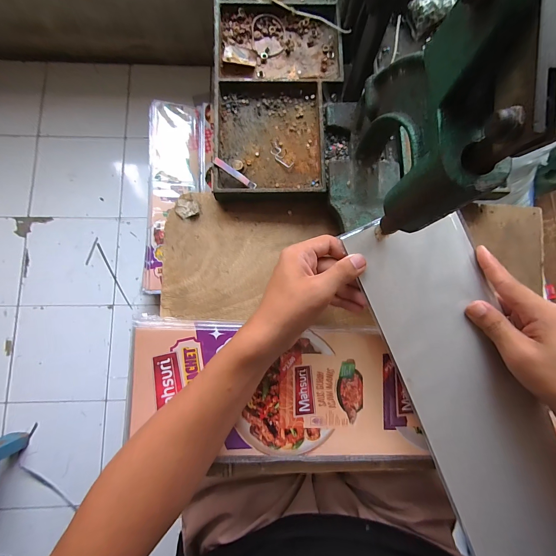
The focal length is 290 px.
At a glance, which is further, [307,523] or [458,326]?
[307,523]

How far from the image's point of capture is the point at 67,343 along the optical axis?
3.320ft

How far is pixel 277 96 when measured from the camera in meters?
0.363

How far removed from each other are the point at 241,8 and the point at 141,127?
96.1cm

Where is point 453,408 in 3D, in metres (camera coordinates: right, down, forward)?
(0.175, 0.130, 0.289)

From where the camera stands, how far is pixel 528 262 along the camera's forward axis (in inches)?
15.01

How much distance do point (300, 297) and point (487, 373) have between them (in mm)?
207

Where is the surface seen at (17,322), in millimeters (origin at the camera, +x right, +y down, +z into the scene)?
(-953, 163, 1058)

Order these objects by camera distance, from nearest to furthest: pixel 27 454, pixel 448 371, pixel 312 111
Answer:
1. pixel 448 371
2. pixel 312 111
3. pixel 27 454

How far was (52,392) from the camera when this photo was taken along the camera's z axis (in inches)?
40.08

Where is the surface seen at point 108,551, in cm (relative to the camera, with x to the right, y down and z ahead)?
(-12.4, 20.0, 21.1)

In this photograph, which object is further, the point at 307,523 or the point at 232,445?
the point at 307,523

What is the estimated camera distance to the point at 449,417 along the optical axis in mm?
289

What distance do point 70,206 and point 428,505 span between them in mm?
1354

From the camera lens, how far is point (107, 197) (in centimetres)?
112.2

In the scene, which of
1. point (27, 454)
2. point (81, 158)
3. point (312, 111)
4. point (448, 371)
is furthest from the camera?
point (81, 158)

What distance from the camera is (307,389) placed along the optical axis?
30.9 centimetres

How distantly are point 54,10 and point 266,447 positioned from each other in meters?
1.601

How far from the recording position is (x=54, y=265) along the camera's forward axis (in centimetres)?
108.4

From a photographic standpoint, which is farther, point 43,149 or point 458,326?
point 43,149

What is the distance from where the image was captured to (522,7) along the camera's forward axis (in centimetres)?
11.7

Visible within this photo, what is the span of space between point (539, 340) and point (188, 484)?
1.094 ft

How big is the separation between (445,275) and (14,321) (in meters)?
1.372
